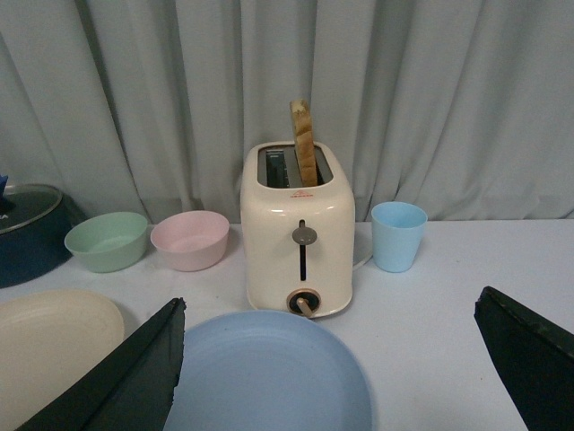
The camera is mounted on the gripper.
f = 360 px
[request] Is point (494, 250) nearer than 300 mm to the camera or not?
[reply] No
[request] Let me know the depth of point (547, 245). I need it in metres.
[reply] 0.573 m
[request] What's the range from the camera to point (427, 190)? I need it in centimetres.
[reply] 59.2 cm
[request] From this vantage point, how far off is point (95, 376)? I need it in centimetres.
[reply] 7.2 cm
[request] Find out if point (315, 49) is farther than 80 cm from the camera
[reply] No
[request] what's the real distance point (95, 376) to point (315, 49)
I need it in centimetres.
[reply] 47.0 cm
